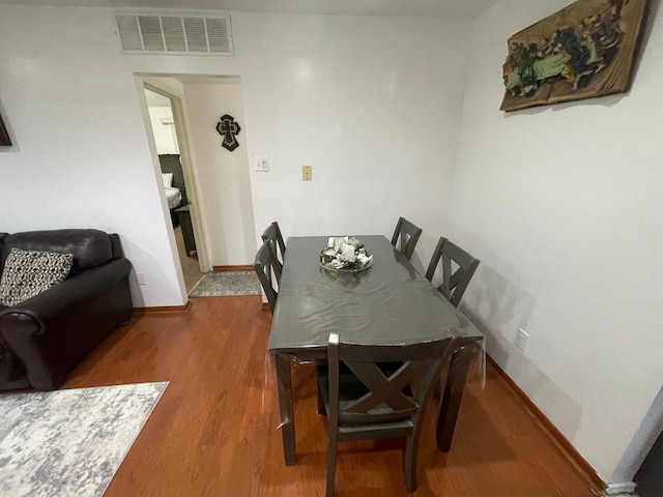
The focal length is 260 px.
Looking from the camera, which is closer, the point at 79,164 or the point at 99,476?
the point at 99,476

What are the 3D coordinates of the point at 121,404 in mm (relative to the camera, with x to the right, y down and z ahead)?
(-1281, 952, 1617)

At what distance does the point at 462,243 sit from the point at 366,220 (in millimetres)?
872

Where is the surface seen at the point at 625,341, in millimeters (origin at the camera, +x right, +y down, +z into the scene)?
(1225, 387, 1104)

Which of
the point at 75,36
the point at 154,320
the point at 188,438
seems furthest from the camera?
the point at 154,320

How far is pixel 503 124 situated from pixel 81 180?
10.5 ft

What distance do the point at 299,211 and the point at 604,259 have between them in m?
1.98

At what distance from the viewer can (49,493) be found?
3.89 ft

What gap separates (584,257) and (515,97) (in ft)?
3.41

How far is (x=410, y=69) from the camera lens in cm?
212

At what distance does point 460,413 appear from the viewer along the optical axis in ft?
5.22

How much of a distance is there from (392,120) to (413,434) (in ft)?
7.14

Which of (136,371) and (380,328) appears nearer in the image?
(380,328)

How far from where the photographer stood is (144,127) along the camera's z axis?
6.77 feet

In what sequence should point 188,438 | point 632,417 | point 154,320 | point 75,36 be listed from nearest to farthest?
point 632,417 → point 188,438 → point 75,36 → point 154,320

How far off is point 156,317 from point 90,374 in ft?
2.33

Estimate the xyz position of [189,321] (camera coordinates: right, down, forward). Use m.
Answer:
(-1.32, 0.68, 2.45)

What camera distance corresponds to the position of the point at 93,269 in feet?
6.76

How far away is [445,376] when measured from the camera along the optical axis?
4.31ft

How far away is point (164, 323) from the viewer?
95.5 inches

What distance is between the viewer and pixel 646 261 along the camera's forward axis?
3.36 ft

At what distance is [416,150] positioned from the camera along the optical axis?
7.64 ft

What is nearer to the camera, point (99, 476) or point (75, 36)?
point (99, 476)
